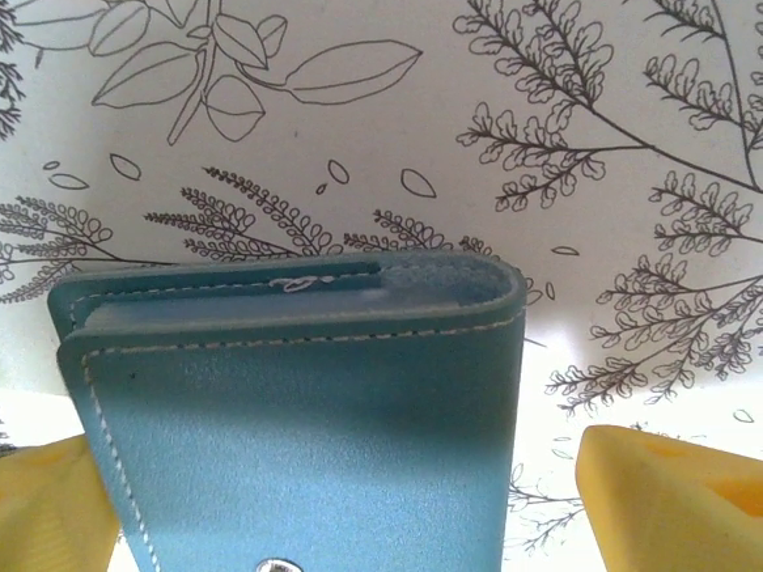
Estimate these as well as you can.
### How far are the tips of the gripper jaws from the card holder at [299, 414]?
around 0.022 m

